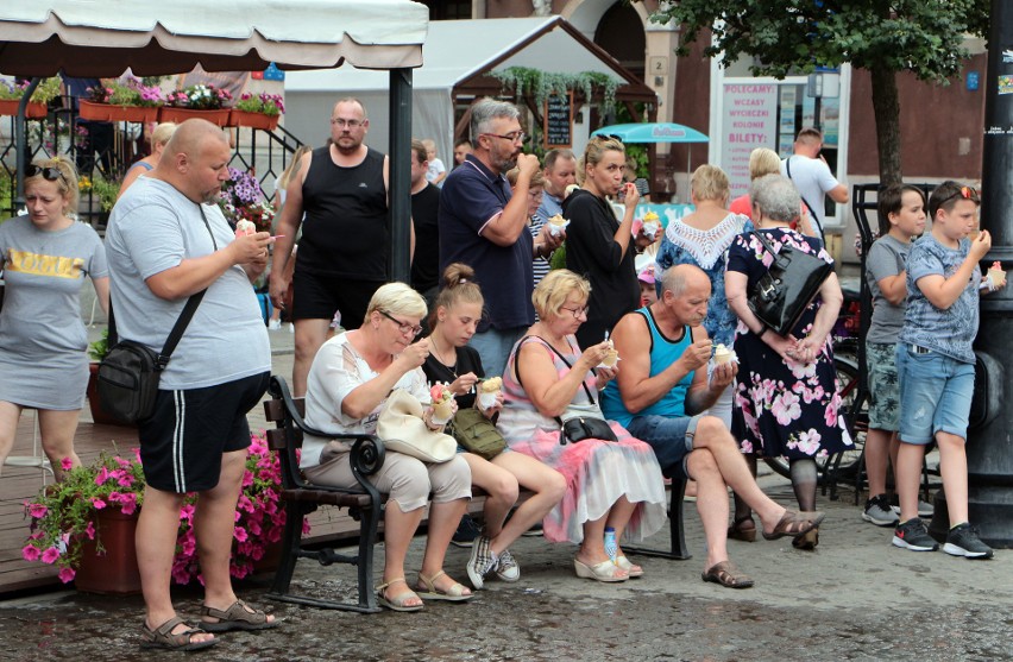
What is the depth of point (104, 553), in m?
10.976
